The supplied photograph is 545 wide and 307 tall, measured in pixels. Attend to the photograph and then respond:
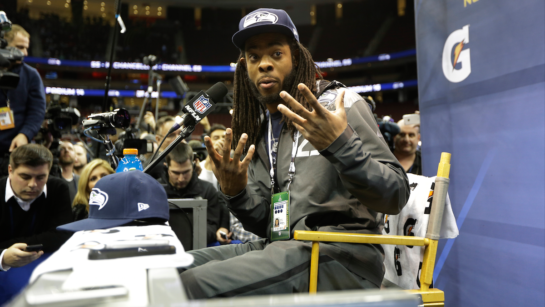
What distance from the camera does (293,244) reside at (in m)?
1.26

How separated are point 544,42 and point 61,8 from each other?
19.7 metres

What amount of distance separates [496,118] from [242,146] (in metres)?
1.49

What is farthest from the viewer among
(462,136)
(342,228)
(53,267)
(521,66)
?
(462,136)

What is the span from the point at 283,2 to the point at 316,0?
6.03 ft

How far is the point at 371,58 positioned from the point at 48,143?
52.4 feet

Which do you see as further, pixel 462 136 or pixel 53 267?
pixel 462 136

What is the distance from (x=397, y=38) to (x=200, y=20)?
382 inches

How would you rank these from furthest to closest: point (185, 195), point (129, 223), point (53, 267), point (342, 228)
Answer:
point (185, 195), point (342, 228), point (129, 223), point (53, 267)

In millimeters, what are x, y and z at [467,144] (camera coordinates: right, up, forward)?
(1152, 54, 2258)

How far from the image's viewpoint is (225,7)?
18328 mm

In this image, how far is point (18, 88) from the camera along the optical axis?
10.4ft

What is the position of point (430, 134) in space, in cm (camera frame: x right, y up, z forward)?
(106, 13, 256)

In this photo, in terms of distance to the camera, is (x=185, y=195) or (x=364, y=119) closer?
(x=364, y=119)

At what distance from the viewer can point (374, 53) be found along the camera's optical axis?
705 inches

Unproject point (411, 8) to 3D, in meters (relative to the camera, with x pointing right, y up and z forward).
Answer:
(6.22, 6.48, 17.11)

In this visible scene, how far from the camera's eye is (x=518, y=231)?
1.89m

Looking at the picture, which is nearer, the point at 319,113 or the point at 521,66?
the point at 319,113

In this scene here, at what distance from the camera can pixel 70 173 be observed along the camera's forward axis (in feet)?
12.9

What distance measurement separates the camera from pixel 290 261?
1201 mm

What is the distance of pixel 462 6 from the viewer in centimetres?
229

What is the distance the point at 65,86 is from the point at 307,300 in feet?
71.4

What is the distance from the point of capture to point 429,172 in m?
2.60
